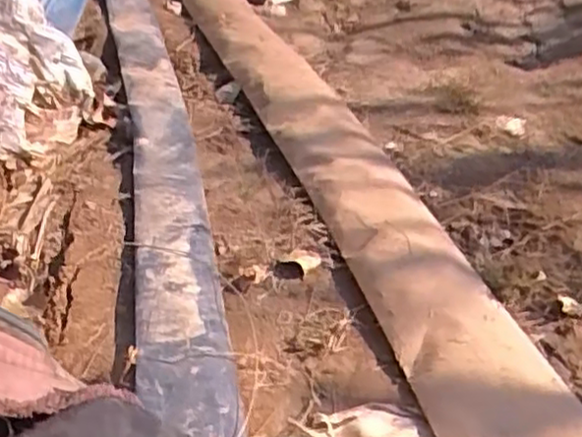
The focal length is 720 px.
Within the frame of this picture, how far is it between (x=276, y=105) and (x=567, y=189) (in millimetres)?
492

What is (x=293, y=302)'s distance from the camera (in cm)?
95.7

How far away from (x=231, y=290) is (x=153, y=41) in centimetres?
77.7

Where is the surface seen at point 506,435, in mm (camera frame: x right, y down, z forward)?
(224, 228, 788)

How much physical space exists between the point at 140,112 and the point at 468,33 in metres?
0.75

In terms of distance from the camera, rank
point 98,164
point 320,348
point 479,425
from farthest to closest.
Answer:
point 98,164, point 320,348, point 479,425

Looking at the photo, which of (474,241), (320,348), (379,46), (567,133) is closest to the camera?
(320,348)

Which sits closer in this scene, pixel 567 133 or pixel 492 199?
pixel 492 199

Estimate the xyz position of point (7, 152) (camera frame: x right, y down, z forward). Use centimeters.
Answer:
(-45.8, -10.8, 113.0)

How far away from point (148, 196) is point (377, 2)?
0.88 m

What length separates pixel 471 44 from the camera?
1628mm

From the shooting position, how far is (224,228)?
1.09 metres

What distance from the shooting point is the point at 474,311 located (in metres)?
0.92

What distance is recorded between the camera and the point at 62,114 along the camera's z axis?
50.82 inches

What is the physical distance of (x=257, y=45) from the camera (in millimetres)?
1479

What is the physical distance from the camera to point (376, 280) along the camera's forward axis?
95.5 centimetres

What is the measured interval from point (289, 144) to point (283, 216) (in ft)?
0.47

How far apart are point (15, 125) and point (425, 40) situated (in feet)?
2.87

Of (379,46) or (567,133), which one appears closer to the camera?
(567,133)

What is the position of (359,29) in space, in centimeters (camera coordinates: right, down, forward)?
(14.2, -40.6, 160.4)

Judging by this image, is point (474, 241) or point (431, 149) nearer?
point (474, 241)

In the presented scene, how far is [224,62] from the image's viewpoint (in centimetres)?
151.2

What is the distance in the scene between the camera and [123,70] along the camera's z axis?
145.7 cm
